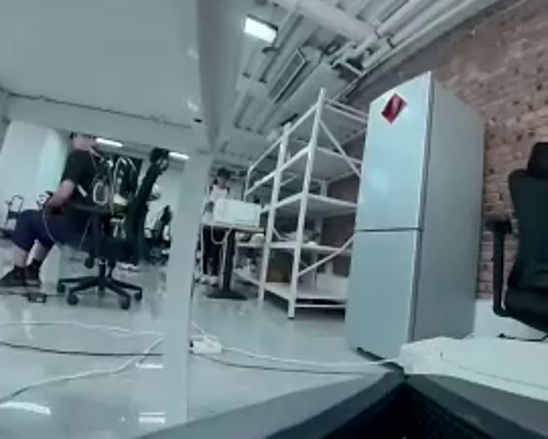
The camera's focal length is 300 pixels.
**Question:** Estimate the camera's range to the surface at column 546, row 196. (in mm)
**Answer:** about 894 millimetres

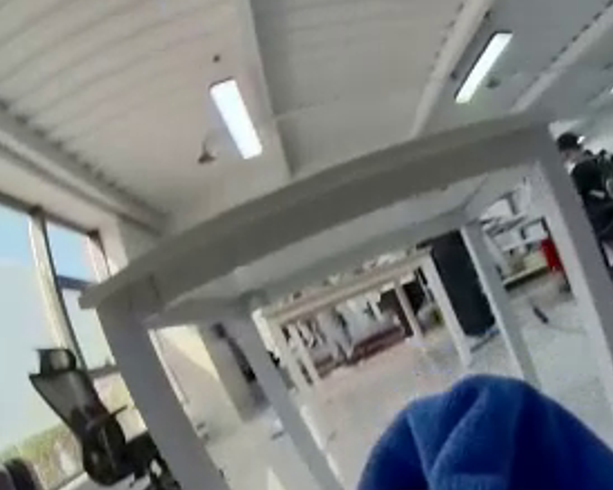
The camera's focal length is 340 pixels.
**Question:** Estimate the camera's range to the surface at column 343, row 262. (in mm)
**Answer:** about 988 millimetres

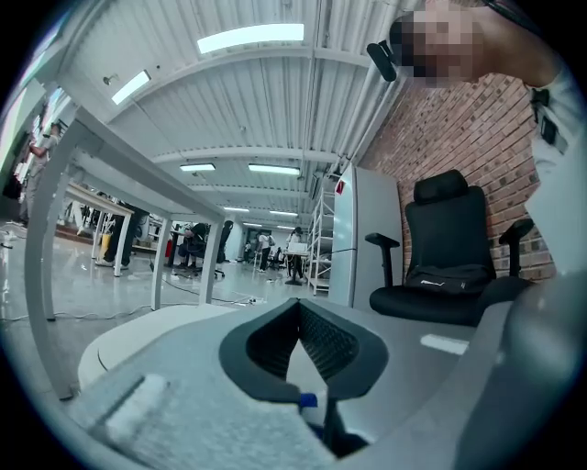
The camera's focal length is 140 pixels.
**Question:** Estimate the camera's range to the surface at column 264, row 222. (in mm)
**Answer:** about 4808 millimetres

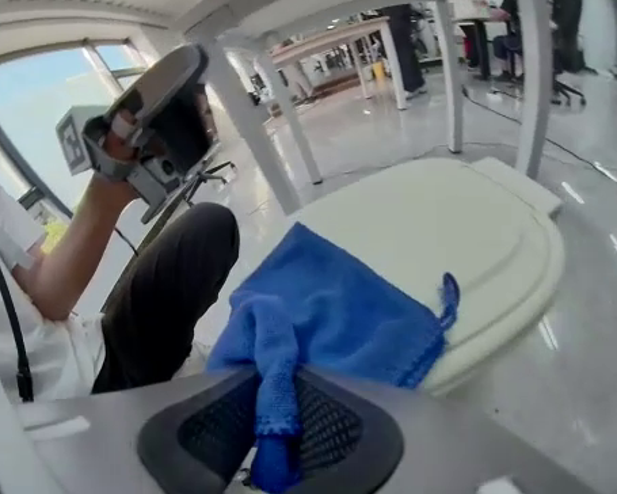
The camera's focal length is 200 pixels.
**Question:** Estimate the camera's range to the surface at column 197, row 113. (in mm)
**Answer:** about 166 millimetres

